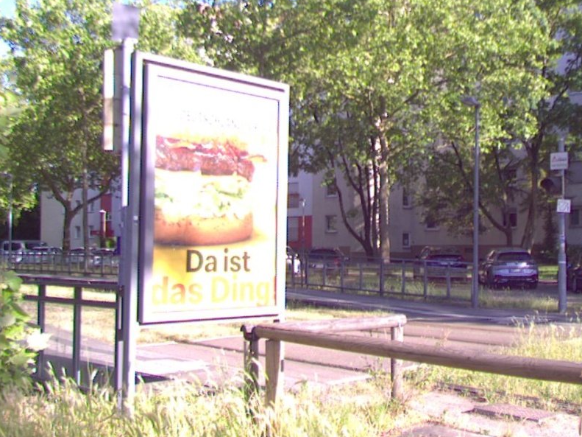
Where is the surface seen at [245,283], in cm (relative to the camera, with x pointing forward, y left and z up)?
(604, 36, -51)

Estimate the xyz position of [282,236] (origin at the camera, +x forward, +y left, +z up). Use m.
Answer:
(6.26, 0.06, -0.15)

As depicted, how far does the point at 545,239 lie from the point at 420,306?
30.0 metres

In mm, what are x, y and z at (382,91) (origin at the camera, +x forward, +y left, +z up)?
(28100, -3560, 4735)

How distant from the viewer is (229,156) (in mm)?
5995

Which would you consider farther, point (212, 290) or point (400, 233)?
point (400, 233)

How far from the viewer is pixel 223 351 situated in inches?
388

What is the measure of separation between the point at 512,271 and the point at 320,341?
624 inches

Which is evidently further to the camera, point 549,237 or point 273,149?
point 549,237

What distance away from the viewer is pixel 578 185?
44.4m

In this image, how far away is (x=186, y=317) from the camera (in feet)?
18.6

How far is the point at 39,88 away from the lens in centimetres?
3023

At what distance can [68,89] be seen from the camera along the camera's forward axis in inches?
1156

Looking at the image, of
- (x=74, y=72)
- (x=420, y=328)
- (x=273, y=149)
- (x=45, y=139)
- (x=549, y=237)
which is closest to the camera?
(x=273, y=149)

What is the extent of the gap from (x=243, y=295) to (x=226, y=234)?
503 millimetres

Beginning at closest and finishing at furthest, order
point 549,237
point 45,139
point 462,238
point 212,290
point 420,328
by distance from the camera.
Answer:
point 212,290
point 420,328
point 45,139
point 549,237
point 462,238

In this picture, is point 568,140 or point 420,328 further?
point 568,140

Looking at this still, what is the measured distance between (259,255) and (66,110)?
33.3 meters

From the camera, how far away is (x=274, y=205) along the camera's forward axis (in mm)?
6289

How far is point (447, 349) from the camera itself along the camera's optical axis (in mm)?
9696

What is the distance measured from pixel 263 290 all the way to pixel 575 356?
4256 mm

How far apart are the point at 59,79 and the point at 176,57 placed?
85.5 ft

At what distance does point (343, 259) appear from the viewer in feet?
63.7
